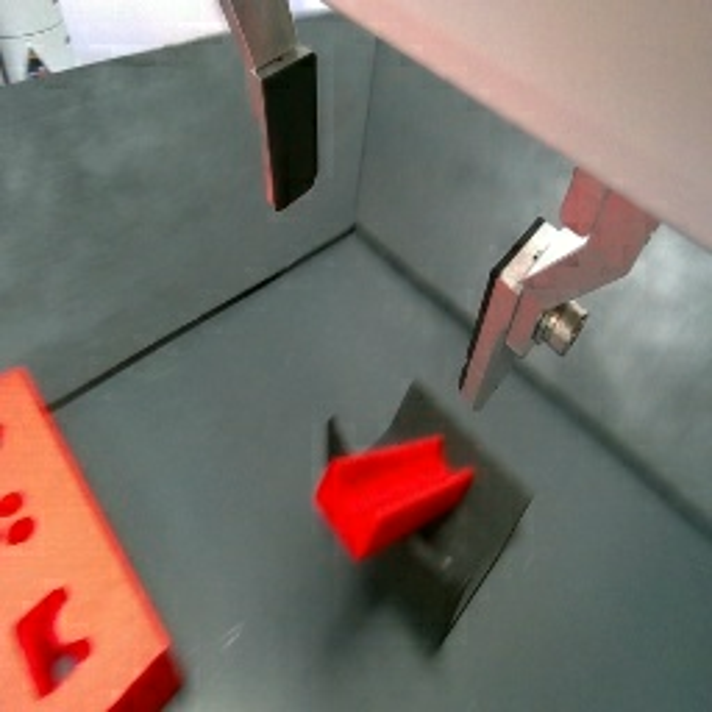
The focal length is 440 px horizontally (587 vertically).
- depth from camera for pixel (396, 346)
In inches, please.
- 18 inches
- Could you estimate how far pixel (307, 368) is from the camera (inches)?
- 17 inches
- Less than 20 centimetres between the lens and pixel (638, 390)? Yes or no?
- no
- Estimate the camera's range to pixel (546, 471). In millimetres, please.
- 385 millimetres
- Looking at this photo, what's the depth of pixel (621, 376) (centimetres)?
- 40 centimetres
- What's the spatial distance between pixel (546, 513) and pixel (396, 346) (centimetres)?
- 19 centimetres
